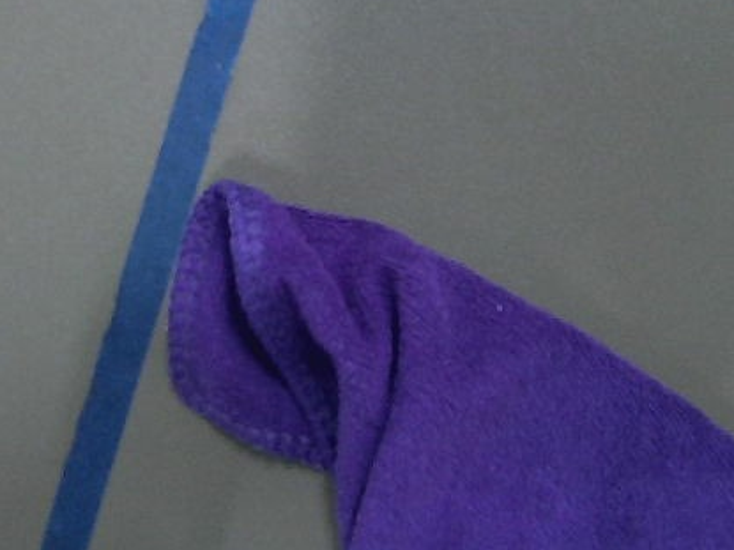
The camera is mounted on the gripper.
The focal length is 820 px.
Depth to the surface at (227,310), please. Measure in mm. 165 millimetres
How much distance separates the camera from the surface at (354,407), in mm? 156 millimetres
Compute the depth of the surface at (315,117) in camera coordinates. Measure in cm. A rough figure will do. 17 centimetres
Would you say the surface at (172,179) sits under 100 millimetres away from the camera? no
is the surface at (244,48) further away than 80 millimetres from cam yes
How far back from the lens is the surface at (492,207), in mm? 179 millimetres
